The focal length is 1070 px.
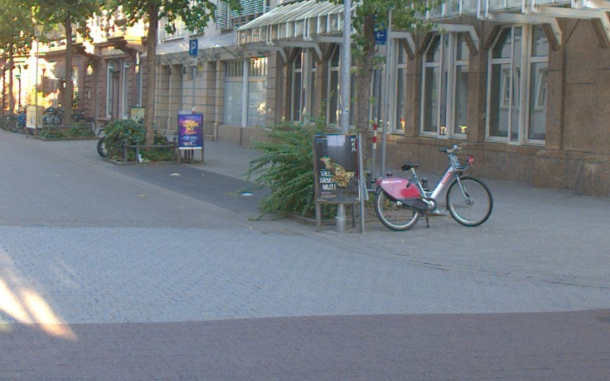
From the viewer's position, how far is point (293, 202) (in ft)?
54.5

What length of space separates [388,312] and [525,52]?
45.0ft

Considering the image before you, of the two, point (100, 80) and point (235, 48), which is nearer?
point (235, 48)

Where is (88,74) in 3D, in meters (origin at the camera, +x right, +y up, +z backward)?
(-12.28, 6.26, -59.94)

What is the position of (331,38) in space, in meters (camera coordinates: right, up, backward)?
(0.69, 3.72, -27.55)

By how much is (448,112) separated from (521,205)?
712cm

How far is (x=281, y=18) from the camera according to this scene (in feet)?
98.8

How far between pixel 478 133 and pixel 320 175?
8.89 m

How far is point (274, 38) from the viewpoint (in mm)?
30007

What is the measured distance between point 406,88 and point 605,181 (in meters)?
8.79

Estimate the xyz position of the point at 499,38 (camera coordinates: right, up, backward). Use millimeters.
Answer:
(4027, 3017, -22381)

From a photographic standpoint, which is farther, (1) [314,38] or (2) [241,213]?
(1) [314,38]

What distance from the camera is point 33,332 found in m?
7.19

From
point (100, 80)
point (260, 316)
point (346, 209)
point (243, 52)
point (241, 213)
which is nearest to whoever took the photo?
point (260, 316)

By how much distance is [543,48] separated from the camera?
69.8 feet

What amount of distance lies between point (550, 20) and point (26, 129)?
3276 cm

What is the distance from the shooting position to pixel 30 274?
31.6 ft

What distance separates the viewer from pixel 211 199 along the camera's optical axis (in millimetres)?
18549

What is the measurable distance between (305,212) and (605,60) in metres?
6.54

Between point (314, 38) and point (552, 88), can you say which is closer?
point (552, 88)

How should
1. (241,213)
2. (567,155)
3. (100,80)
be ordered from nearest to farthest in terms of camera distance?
(241,213) < (567,155) < (100,80)

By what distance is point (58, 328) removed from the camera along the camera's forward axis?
7.42m

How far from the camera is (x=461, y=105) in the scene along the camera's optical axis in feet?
79.0
